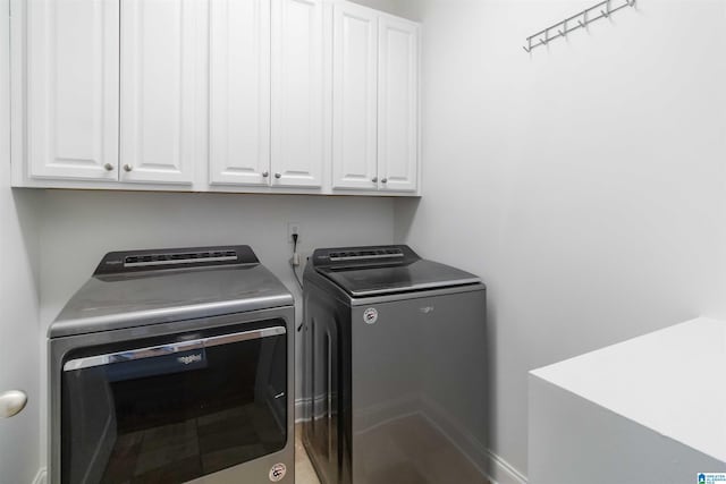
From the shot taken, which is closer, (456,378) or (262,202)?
(456,378)

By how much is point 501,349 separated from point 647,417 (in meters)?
1.13

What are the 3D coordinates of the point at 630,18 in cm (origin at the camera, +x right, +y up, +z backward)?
(86, 72, -104)

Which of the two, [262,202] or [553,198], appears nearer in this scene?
[553,198]

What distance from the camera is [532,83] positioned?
1344 millimetres

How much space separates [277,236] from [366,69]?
3.51 feet

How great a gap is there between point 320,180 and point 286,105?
0.40 m

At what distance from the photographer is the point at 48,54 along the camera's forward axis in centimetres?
117

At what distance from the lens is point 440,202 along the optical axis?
1.84m

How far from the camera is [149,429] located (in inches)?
40.1

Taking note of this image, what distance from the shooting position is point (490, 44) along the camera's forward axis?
1523 mm

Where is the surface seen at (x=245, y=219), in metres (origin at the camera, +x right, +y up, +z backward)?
(-0.67, 0.13, -1.84)

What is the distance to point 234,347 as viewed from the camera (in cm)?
111

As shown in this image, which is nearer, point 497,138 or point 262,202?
point 497,138

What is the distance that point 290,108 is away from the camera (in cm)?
160

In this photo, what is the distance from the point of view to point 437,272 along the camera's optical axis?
160 centimetres

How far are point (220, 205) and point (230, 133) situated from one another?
0.46 m

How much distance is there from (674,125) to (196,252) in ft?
6.30

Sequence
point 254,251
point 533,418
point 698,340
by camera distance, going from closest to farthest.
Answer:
point 533,418
point 698,340
point 254,251

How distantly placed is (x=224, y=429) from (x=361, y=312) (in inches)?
24.4

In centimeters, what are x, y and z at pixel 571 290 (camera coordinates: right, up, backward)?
(80, -19, -123)

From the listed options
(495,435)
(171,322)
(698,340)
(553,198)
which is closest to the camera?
(698,340)

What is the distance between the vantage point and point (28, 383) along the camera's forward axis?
4.31ft
